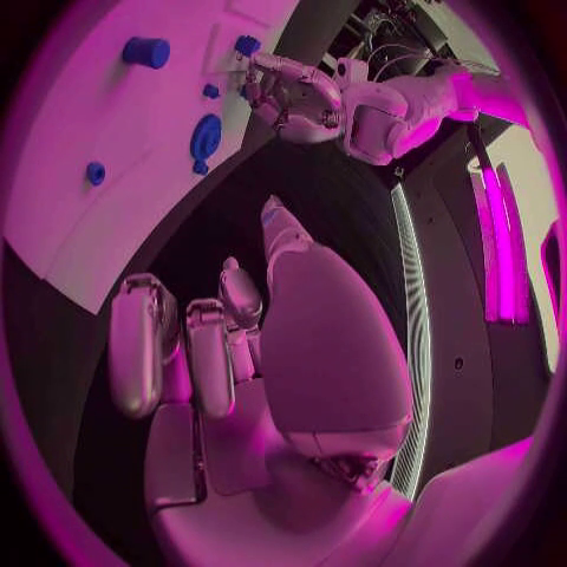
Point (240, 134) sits 28.9 cm from the camera.
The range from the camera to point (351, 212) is 115.8 cm.
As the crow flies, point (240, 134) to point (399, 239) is 188.1 cm.
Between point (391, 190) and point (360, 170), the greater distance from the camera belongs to point (391, 190).
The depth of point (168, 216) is 22.5 cm.
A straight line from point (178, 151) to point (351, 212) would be 126.6 cm long.
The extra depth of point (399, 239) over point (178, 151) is 131.5 cm.
